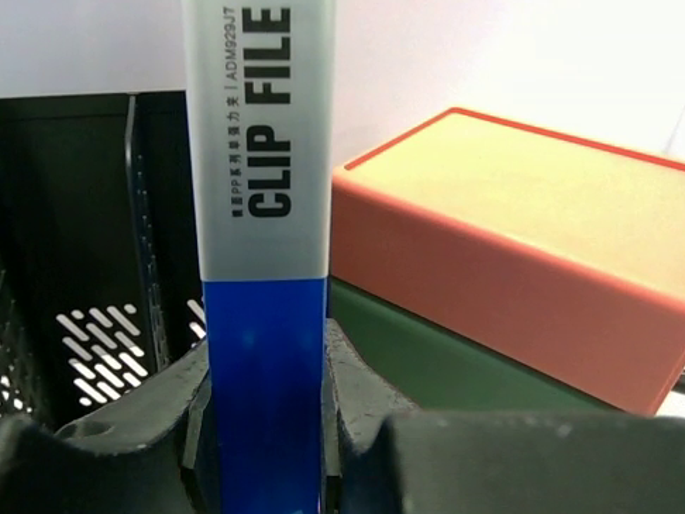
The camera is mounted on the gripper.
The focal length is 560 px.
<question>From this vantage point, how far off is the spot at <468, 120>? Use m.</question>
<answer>Roughly 0.435 m.</answer>
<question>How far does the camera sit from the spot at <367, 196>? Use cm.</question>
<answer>Roughly 31.9 cm.</answer>
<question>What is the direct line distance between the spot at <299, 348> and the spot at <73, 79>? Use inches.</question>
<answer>Roughly 15.6 in.</answer>
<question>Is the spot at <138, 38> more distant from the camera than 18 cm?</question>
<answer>Yes.</answer>
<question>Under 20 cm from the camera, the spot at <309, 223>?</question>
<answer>Yes.</answer>
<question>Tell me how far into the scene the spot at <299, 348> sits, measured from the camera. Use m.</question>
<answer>Roughly 0.090 m.</answer>
